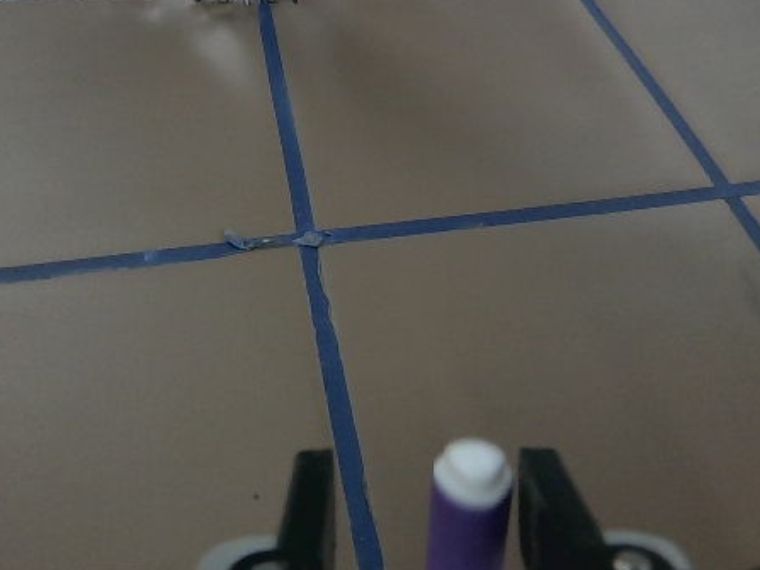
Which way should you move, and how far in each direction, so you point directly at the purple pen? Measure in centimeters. Move 0.9 cm right and 0.5 cm up to align with the purple pen.
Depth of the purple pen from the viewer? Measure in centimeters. It's roughly 15.8 cm from the lens.
